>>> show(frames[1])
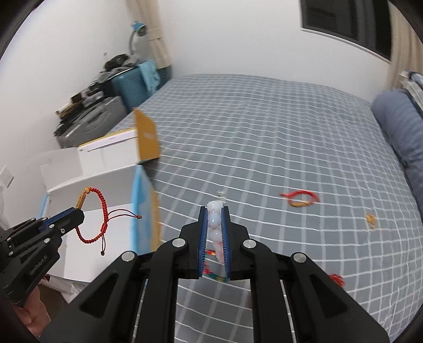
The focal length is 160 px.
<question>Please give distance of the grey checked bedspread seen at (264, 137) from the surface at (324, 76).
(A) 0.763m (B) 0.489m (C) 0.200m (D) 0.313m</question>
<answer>(A) 0.763m</answer>
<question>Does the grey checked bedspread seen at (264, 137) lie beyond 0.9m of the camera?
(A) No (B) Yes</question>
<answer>(A) No</answer>
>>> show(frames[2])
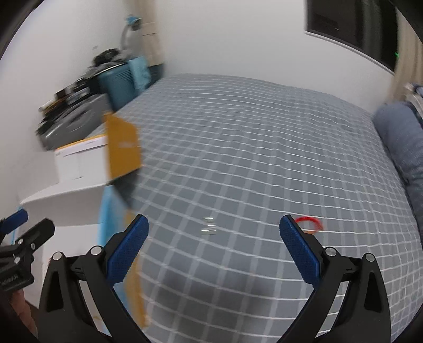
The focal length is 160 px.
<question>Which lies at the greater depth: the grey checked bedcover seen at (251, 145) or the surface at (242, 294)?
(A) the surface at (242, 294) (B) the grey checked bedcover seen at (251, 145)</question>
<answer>(B) the grey checked bedcover seen at (251, 145)</answer>
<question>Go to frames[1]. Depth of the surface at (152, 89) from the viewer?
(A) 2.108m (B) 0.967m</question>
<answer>(B) 0.967m</answer>
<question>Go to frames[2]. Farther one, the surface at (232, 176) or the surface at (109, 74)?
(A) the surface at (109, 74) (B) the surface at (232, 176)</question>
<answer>(A) the surface at (109, 74)</answer>
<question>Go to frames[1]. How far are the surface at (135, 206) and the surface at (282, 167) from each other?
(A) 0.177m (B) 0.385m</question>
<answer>(B) 0.385m</answer>
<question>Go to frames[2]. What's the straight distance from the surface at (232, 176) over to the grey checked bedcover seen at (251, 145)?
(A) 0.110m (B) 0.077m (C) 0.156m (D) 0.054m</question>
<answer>(C) 0.156m</answer>
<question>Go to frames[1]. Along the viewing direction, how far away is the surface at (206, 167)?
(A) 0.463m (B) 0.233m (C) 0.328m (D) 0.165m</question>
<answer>(A) 0.463m</answer>
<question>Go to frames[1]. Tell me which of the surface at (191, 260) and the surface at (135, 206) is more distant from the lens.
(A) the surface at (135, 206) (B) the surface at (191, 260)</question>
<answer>(A) the surface at (135, 206)</answer>
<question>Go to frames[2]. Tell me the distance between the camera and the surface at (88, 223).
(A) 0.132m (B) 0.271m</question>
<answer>(B) 0.271m</answer>
